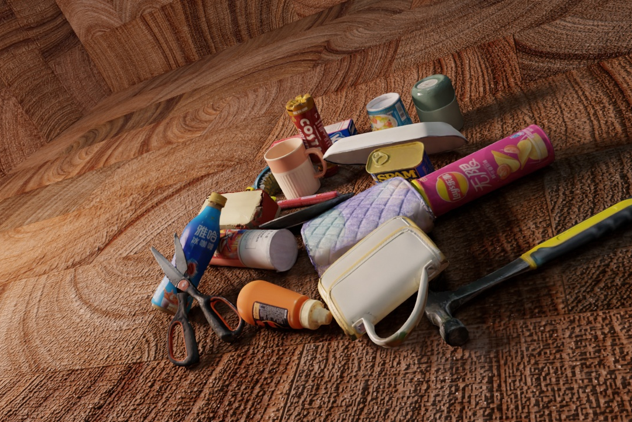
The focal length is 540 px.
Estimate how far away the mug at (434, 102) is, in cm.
108.8
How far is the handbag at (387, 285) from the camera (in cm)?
69.3
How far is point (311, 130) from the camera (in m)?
1.079
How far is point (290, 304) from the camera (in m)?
0.738
